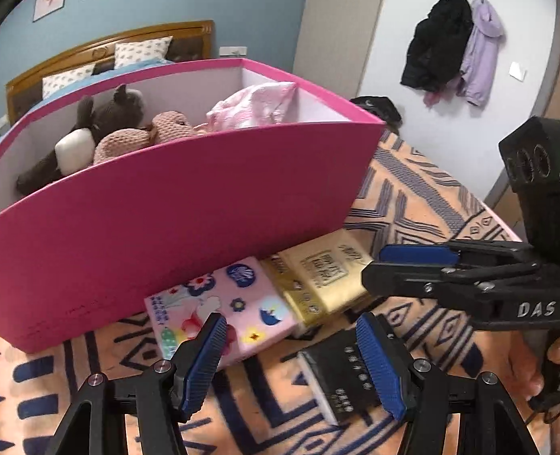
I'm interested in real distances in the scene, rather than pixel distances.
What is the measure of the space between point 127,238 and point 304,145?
0.313 feet

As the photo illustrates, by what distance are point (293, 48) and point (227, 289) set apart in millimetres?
2520

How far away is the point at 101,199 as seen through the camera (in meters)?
0.08

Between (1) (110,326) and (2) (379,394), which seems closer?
(2) (379,394)

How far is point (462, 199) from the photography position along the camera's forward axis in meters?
0.31

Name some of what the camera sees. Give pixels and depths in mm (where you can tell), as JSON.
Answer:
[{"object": "pink pack", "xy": [227, 316]}, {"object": "black pack", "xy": [343, 377], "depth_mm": 111}]

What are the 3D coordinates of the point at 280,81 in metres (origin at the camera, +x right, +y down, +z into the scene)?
(-0.001, -0.148, 0.218)

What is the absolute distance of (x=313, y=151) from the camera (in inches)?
4.91

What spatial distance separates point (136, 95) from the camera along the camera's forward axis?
0.686ft

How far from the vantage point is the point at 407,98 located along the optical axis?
127.9 centimetres

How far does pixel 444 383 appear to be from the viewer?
0.178 ft

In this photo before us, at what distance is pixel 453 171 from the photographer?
1.17 metres

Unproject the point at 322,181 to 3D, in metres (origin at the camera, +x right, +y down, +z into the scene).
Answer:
(0.025, -0.028, 0.146)

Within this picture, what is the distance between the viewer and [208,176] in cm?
10.3

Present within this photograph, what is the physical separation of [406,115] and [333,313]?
64.03 inches

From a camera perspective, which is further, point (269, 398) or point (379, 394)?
point (269, 398)

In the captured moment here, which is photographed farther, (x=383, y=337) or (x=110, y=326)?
(x=110, y=326)

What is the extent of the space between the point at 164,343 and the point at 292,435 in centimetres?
8.5
